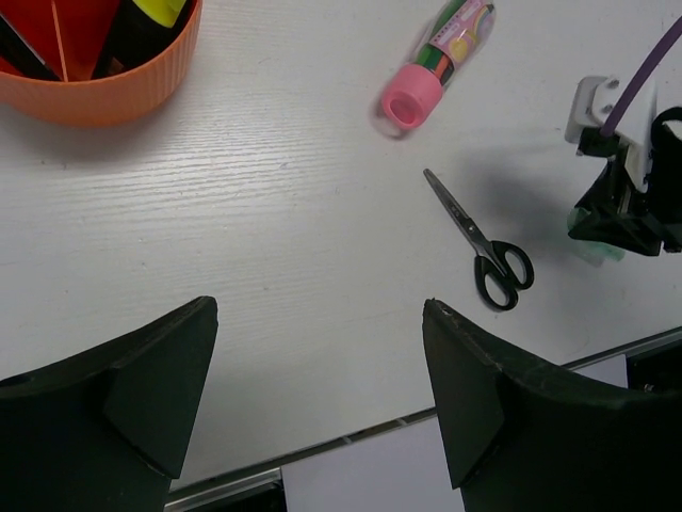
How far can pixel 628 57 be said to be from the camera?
48.1 centimetres

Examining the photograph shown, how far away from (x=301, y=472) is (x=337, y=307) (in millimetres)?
134

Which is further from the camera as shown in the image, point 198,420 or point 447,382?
point 198,420

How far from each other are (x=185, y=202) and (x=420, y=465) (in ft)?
0.982

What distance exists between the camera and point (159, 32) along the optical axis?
0.715ft

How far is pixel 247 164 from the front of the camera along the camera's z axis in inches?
12.69

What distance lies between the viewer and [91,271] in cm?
28.3

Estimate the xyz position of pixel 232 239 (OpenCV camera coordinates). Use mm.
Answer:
(-76, -16, 318)

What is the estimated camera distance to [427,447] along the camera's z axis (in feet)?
1.227

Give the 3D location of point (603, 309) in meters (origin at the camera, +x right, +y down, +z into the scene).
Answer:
(0.302, 0.055, 0.462)

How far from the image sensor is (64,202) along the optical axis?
0.278 m

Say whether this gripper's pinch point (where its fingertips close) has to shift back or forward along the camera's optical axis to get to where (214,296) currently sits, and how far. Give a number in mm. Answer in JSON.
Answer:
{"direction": "forward", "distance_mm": 163}

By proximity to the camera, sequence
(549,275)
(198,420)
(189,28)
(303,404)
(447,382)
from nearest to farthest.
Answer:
(447,382)
(189,28)
(198,420)
(303,404)
(549,275)

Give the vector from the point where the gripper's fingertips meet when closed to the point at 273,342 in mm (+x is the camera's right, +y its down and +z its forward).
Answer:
(-41, 48, 178)

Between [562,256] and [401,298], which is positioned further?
[562,256]

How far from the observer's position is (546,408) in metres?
0.061

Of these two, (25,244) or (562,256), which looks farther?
(562,256)

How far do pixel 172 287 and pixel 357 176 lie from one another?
17.3 cm

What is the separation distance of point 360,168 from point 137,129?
0.174 m

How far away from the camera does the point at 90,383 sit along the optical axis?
75 mm

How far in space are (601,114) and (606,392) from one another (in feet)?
0.878

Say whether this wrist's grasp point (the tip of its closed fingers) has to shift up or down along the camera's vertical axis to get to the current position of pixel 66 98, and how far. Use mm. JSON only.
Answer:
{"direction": "up", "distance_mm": 100}

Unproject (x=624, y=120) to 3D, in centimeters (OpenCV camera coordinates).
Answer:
(18.9, -9.1, 26.8)

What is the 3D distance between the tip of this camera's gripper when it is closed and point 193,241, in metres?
0.188

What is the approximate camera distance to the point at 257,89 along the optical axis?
1.067 ft

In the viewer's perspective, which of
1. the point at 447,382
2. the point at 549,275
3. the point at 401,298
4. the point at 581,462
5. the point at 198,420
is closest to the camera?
the point at 581,462

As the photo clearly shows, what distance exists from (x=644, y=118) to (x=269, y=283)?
0.282 m
